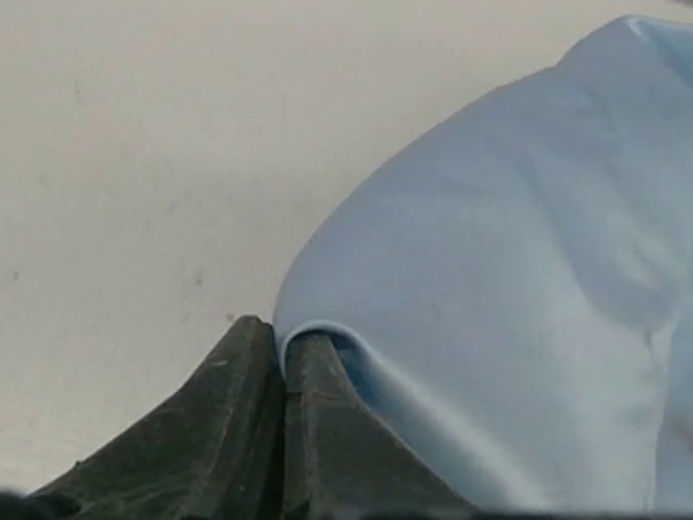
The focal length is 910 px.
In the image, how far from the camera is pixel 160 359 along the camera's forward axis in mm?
470

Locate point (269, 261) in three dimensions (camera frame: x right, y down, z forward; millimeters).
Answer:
(-43, 0, 503)

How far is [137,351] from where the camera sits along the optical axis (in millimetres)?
470

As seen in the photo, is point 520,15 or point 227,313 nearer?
point 227,313

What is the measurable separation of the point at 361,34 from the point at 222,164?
0.13 m

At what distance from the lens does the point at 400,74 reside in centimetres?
56.3

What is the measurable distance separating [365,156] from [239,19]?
0.12m

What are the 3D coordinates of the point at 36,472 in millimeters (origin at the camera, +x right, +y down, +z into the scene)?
(-152, 104, 439)

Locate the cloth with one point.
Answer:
[691, 269]

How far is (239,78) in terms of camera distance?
539mm

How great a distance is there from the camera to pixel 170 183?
19.96 inches

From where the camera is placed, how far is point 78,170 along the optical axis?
19.61 inches

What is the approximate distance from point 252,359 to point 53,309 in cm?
37.5

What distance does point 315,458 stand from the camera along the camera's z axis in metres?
0.09

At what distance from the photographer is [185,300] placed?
19.06 inches

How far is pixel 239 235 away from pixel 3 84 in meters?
0.16
